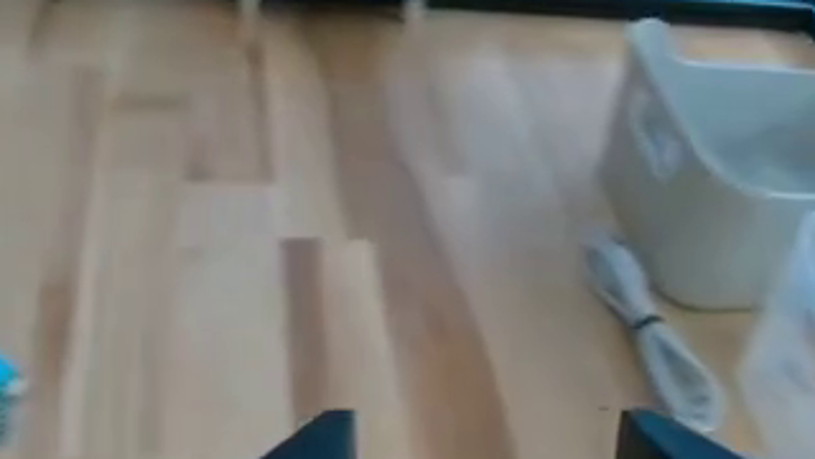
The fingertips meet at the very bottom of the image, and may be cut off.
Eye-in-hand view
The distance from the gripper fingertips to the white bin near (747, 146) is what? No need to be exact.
about 438 millimetres
